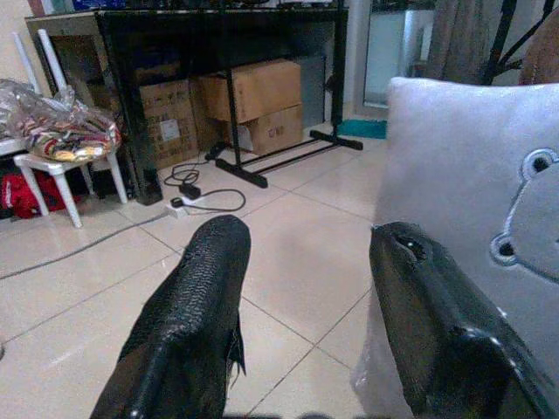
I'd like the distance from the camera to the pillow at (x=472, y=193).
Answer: about 256 mm
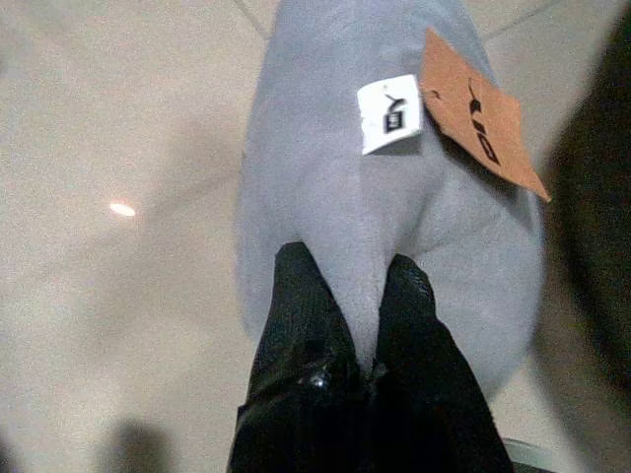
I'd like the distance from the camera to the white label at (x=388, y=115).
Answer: about 103 mm
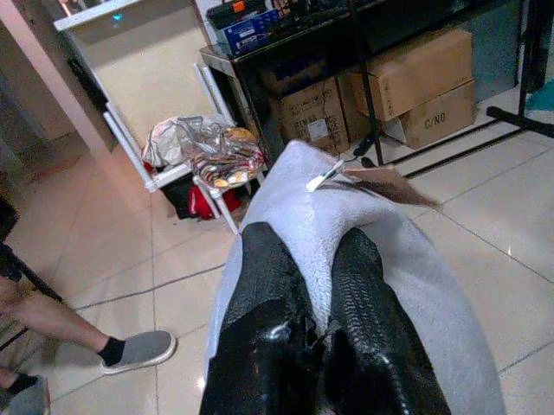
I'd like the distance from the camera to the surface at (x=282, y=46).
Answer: about 1184 mm
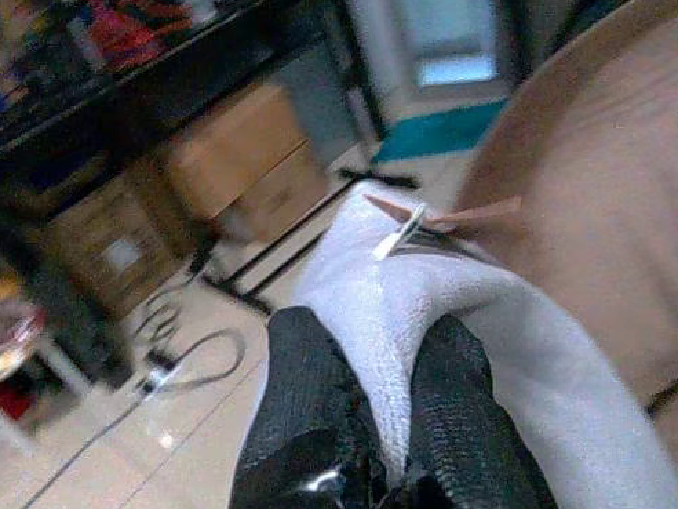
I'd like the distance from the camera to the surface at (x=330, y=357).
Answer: about 71 mm
